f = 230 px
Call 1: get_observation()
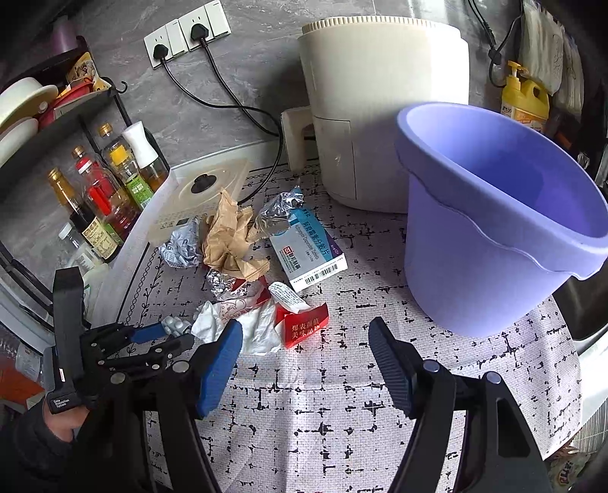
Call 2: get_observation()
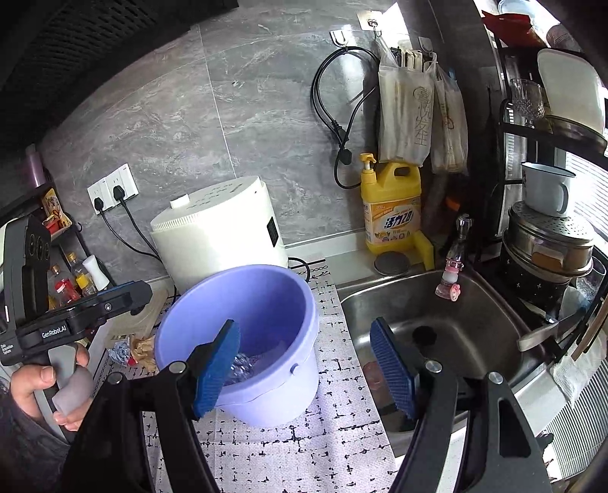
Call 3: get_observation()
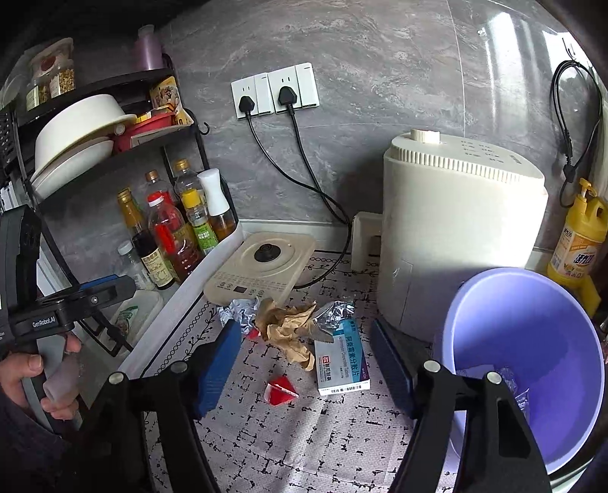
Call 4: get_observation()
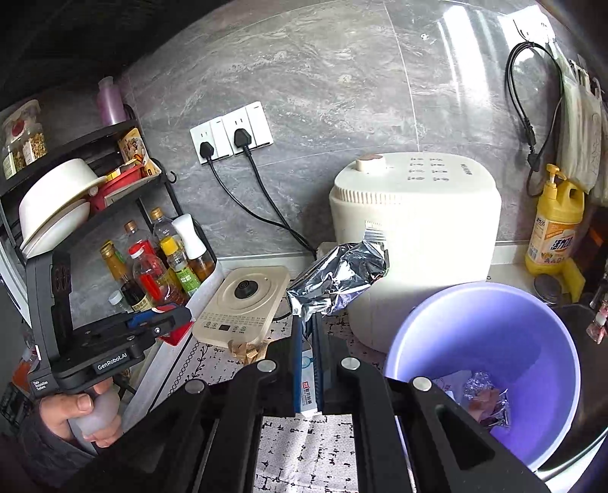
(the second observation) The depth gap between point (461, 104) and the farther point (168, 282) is 252 mm.
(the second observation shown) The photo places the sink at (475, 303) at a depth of 405 mm.
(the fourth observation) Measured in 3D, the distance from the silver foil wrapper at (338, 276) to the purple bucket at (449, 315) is 145 mm.
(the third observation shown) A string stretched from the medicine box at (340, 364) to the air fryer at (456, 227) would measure 207 mm.
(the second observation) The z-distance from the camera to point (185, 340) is 272 mm.
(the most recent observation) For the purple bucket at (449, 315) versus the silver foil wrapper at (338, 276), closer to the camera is the silver foil wrapper.
